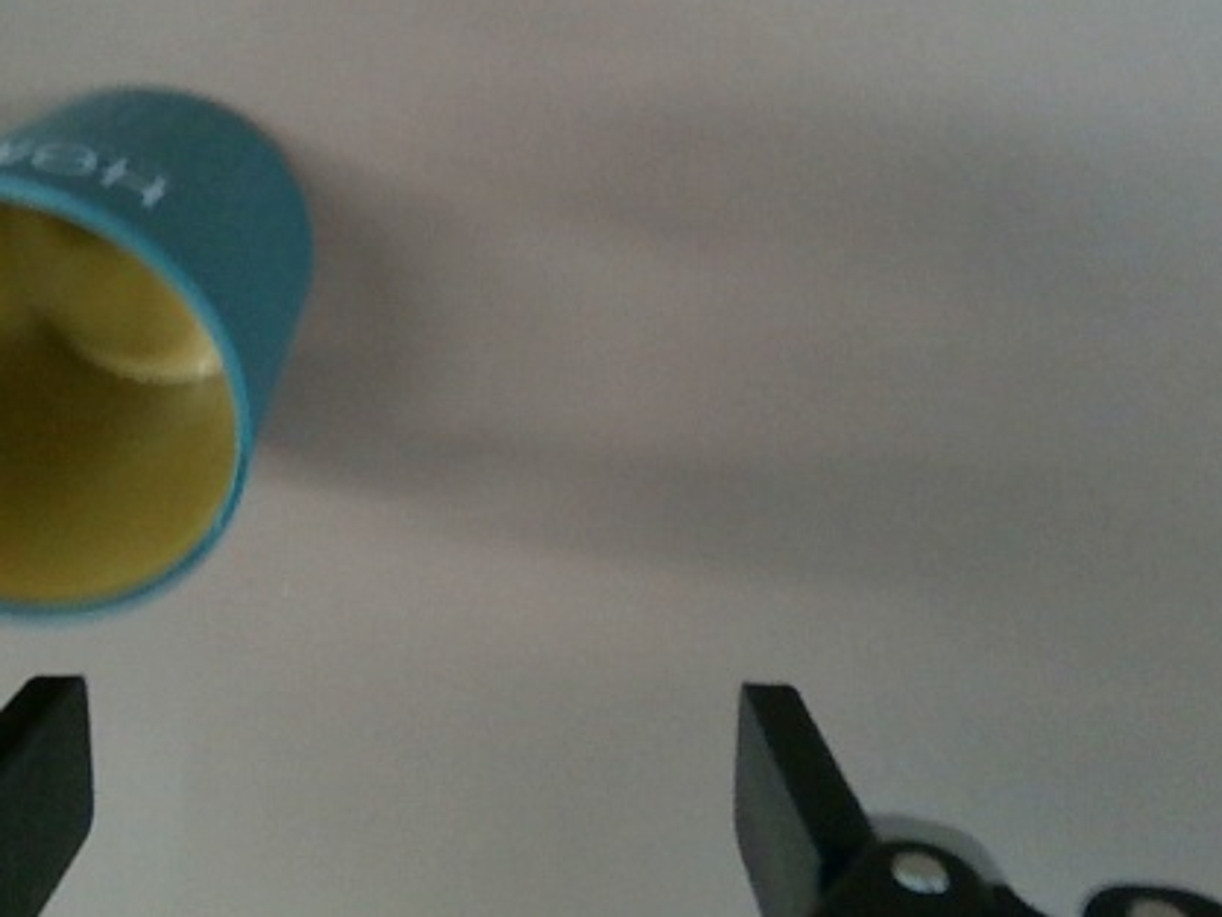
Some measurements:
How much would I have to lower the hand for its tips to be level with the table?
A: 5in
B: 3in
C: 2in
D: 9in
A
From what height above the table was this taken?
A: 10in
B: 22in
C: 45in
A
